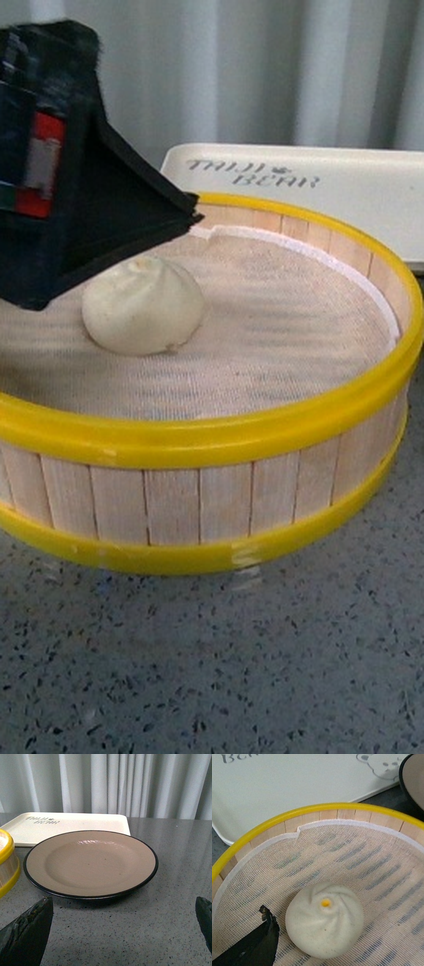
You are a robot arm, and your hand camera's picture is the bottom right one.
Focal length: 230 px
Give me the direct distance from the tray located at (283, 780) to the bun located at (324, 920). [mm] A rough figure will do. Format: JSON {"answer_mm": 263}
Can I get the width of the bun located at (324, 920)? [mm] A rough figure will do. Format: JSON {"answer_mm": 54}
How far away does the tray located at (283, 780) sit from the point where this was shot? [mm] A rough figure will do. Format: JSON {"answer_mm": 334}
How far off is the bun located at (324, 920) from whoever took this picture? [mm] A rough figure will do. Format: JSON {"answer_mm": 151}
